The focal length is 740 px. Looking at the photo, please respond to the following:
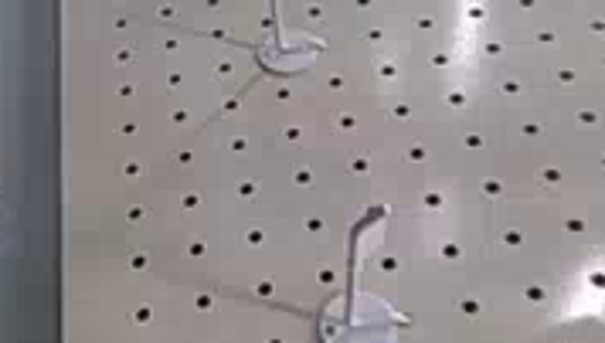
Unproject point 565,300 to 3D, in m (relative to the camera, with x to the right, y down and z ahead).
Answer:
(0.113, 0.057, 0.323)

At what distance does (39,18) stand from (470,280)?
0.356 metres

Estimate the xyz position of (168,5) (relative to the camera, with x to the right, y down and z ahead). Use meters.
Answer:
(-0.084, -0.103, 0.462)

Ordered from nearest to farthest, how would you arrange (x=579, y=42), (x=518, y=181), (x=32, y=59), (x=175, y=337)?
1. (x=175, y=337)
2. (x=518, y=181)
3. (x=579, y=42)
4. (x=32, y=59)

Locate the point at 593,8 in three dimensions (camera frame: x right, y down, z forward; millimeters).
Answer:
(159, -89, 424)

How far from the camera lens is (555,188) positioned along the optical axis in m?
0.357

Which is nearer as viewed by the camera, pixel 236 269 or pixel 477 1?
pixel 236 269

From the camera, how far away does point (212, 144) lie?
0.392 metres

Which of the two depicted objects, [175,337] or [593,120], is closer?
[175,337]

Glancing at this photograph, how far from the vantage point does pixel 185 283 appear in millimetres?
343

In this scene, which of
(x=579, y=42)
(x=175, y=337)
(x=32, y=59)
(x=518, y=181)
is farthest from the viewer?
(x=32, y=59)

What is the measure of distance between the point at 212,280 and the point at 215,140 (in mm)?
84

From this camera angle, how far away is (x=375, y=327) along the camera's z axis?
0.319 meters

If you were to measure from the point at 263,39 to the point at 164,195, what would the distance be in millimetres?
118

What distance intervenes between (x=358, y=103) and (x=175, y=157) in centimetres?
10.2

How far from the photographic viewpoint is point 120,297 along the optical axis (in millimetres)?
342

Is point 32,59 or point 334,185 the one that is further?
point 32,59

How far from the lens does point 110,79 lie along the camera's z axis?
1.406ft

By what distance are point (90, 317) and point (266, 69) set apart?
0.170 m

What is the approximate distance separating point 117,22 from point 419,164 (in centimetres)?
21.3

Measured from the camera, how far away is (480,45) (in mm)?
415

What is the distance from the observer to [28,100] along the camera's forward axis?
0.472m

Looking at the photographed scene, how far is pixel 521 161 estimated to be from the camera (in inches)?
14.47
